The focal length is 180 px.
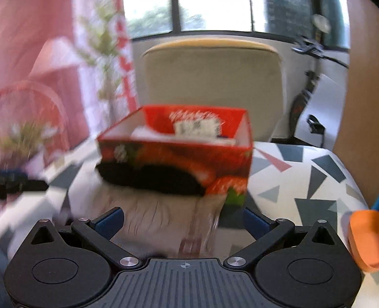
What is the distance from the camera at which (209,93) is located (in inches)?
19.70

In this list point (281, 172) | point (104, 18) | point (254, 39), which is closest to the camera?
point (281, 172)

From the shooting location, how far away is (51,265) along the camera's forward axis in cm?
4.1

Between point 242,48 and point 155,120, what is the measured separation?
0.32 metres

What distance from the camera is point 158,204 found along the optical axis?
0.31 meters

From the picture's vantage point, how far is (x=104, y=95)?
0.75 metres

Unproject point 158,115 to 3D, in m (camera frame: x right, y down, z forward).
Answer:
(-0.090, -0.114, 0.529)

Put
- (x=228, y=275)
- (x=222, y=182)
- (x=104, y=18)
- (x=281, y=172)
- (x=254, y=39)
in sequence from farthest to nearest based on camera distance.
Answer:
1. (x=254, y=39)
2. (x=104, y=18)
3. (x=281, y=172)
4. (x=222, y=182)
5. (x=228, y=275)

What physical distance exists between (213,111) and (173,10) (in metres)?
1.62

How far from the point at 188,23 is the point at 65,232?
1.94m

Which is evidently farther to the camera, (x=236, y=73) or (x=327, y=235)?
(x=236, y=73)

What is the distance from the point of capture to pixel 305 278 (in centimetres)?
4.0

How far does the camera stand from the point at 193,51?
1.370 ft

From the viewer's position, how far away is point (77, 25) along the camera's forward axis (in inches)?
19.25

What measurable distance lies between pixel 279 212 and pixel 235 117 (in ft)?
0.88

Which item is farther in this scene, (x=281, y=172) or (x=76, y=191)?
(x=281, y=172)

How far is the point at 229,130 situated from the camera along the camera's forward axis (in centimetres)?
49.6

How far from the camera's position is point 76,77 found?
0.57 m

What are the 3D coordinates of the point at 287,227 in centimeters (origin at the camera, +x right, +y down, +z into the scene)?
(5.0, 3.6, 7.7)

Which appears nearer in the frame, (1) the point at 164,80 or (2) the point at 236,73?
(2) the point at 236,73

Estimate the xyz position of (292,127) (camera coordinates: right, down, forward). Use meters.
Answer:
(0.939, -0.256, 1.473)

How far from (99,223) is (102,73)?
2.674 ft

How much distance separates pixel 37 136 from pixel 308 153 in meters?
0.90
